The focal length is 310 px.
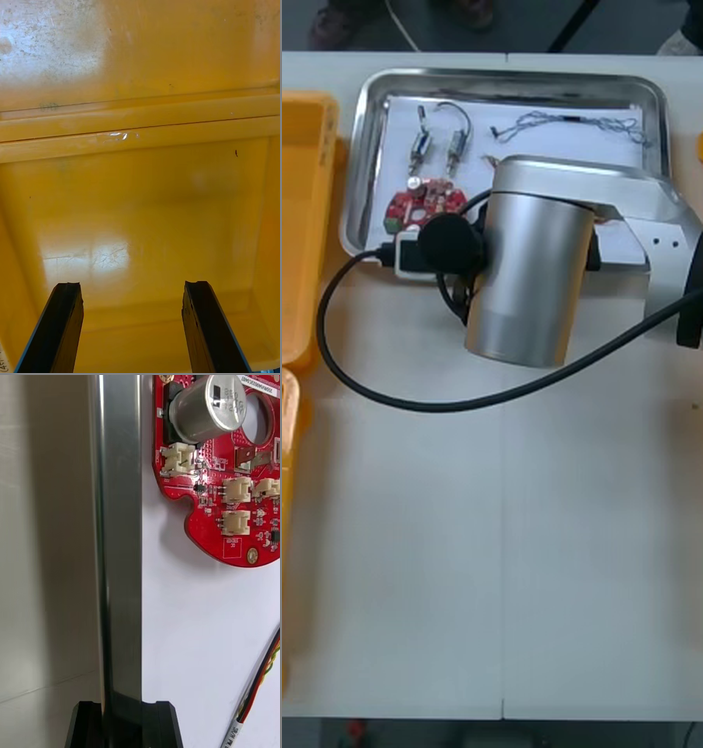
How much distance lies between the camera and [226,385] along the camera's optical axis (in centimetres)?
10.2

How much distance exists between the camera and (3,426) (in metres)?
0.088

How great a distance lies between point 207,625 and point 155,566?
4.7 centimetres

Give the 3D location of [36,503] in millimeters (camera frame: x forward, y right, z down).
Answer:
(98, -34, -19)

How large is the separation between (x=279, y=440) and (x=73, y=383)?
0.321ft

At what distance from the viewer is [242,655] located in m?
0.175

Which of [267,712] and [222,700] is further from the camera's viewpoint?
[267,712]

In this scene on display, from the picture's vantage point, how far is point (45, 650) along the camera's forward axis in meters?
0.113

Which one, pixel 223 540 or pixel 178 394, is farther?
pixel 223 540

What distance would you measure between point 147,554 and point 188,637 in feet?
0.166

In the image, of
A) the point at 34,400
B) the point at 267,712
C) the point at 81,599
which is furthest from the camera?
the point at 267,712

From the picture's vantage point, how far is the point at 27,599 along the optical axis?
0.345ft

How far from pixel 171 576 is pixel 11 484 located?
74 mm

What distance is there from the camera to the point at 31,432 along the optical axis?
92 mm

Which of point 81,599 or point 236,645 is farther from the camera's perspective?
point 236,645

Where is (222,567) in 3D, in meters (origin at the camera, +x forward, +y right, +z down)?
(0.149, 0.039, 0.003)

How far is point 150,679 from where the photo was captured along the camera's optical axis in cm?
14.4

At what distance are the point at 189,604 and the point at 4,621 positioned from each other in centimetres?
8.1

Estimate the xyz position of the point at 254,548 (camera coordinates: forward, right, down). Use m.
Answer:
(0.137, 0.050, -0.006)

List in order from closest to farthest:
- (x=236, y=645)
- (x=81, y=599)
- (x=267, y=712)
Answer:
(x=81, y=599), (x=236, y=645), (x=267, y=712)

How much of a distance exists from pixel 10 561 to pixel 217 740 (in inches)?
6.48

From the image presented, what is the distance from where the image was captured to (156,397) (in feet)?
0.357

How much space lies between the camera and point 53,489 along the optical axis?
0.100m
